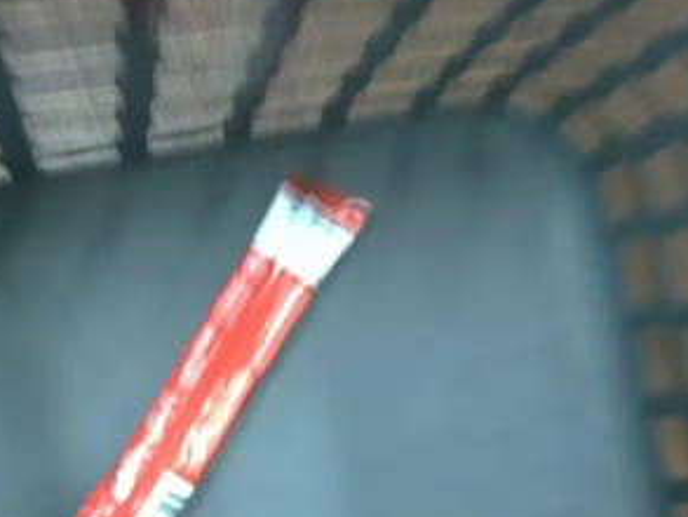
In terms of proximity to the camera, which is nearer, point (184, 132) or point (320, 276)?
point (184, 132)

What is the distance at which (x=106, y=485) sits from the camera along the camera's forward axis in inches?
10.67

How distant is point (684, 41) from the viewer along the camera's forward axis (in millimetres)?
263

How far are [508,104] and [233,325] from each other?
14.7 cm

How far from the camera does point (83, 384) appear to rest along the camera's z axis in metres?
0.273

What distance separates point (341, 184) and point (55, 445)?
0.488 feet

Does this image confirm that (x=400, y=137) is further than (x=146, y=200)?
Yes

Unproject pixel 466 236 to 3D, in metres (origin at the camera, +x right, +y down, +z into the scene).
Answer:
(0.051, -0.009, 0.329)

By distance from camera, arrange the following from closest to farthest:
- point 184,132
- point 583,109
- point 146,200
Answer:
point 184,132, point 146,200, point 583,109

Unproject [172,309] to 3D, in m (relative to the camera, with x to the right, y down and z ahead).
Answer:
(-0.066, 0.019, 0.286)

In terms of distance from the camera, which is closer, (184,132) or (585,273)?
(184,132)

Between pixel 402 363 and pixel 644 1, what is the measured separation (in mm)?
156

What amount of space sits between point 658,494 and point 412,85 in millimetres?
199

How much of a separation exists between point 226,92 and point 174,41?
0.045 metres

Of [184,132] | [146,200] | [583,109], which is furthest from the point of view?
[583,109]

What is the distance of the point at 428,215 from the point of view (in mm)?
324

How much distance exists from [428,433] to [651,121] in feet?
0.482

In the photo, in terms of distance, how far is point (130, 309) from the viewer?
0.281 meters

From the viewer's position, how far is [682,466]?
1.033 feet

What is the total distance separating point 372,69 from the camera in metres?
0.251

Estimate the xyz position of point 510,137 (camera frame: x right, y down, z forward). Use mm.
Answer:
(70, -51, 332)

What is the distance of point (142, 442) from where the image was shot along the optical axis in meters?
0.276

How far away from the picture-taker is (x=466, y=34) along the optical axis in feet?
0.801
